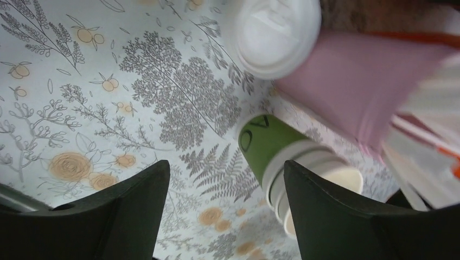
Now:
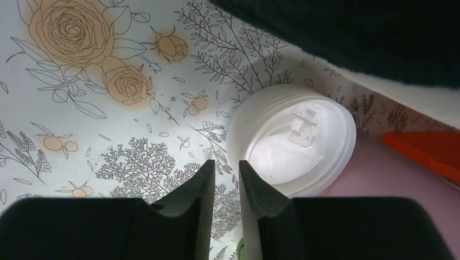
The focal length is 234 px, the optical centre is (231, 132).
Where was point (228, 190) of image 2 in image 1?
[226, 85]
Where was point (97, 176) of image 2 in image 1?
[121, 68]
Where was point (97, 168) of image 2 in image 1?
[120, 60]
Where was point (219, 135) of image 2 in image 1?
[214, 30]
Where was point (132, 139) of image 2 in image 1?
[146, 32]
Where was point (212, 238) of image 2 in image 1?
[217, 134]
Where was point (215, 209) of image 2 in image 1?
[216, 104]
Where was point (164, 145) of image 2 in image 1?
[171, 39]
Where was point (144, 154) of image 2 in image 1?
[156, 47]
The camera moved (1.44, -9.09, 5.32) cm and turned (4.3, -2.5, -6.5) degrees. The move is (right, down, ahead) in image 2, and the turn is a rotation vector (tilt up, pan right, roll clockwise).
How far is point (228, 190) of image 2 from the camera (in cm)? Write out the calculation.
In image 1: (226, 85)
Lens distortion: small
Corrected for the turn = (226, 85) rotated by (-4.3, 2.5, 6.5) degrees = (240, 103)
Disparity in y = 103 − 190 = -87 px
Pixels from centre = 103 − 132 = -29 px
Depth = (focal length × move down − pixels from centre × move ahead) ÷ disparity = (234 × (-9.09) − (-29) × 5.32) ÷ (-87) = (-2127.06 − (-154.28)) ÷ (-87) = -1972.78 ÷ (-87) = 22.7 cm
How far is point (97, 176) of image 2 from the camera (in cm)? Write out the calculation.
In image 1: (121, 68)
Lens distortion: small
Corrected for the turn = (121, 68) rotated by (-4.3, 2.5, 6.5) degrees = (142, 77)
Disparity in y = 77 − 176 = -99 px
Pixels from centre = 77 − 132 = -55 px
Depth = (focal length × move down − pixels from centre × move ahead) ÷ disparity = (234 × (-9.09) − (-55) × 5.32) ÷ (-99) = (-2127.06 − (-292.6)) ÷ (-99) = -1834.46 ÷ (-99) = 18.5 cm
